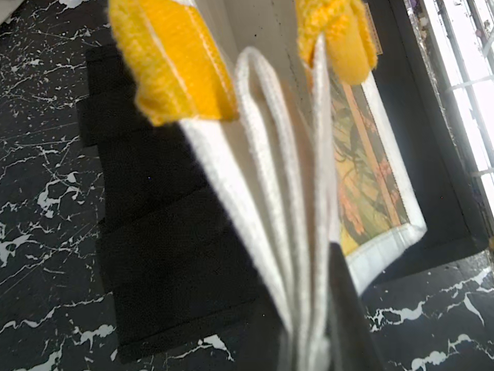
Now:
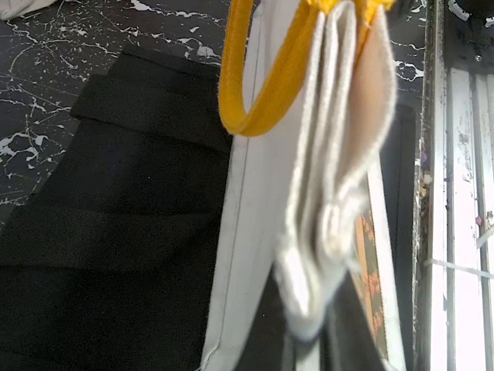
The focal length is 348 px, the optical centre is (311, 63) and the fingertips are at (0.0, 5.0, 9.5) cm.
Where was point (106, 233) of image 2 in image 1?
[180, 218]
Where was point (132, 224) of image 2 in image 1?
[197, 199]
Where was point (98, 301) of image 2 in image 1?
[207, 263]
